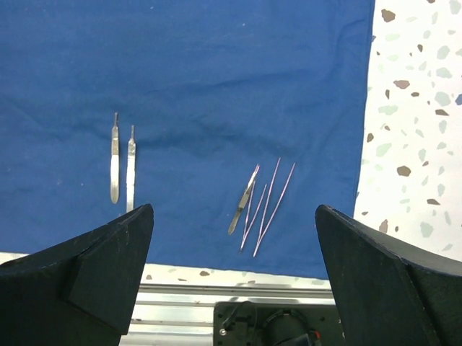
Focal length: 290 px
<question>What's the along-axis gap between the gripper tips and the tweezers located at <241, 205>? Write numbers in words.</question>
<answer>thirteen centimetres</answer>
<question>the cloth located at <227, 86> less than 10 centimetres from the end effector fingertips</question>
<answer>no</answer>
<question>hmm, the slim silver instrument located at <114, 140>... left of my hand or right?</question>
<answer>left</answer>
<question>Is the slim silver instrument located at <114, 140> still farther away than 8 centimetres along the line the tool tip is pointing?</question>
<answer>yes</answer>
